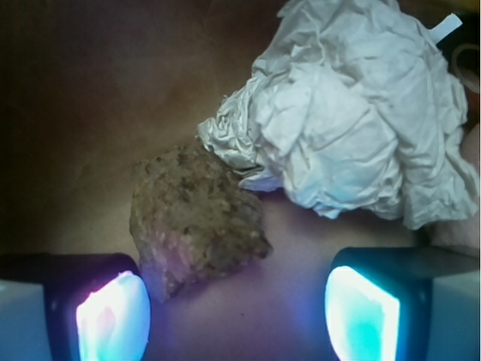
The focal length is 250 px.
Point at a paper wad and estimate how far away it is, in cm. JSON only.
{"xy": [354, 120], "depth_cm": 4.0}
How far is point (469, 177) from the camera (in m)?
0.046
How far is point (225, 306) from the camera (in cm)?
6.6
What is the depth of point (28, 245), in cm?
6.9
